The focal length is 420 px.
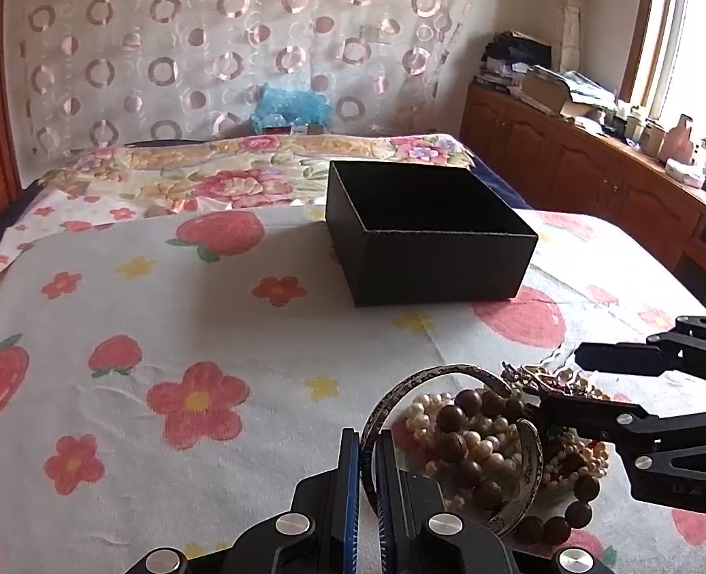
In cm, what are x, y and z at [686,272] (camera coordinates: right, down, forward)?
(111.7, -9.0, 108.7)

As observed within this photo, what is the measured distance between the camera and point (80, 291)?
10.37 inches

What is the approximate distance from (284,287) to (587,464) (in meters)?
0.22

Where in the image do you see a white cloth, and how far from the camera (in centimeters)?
[110,406], 19.0 centimeters

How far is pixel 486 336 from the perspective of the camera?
267mm

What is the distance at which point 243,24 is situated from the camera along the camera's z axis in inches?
65.15

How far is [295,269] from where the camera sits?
305 mm

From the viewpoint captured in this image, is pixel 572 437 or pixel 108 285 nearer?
pixel 572 437

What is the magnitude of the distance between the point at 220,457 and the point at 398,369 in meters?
0.11

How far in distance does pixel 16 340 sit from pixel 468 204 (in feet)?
1.22

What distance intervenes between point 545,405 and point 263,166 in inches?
46.43

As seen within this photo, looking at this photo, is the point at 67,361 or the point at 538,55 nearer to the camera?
the point at 67,361

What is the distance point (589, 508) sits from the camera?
152 mm

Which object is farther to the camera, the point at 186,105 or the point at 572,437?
the point at 186,105

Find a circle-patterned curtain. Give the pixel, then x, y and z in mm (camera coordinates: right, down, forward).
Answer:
[233,25], at (-563, -1245, 1640)

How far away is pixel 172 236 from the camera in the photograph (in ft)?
1.08

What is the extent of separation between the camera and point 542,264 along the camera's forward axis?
1.168 ft

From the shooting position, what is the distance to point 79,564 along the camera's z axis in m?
0.12

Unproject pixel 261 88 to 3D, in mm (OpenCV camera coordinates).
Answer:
(-452, -994, 1884)
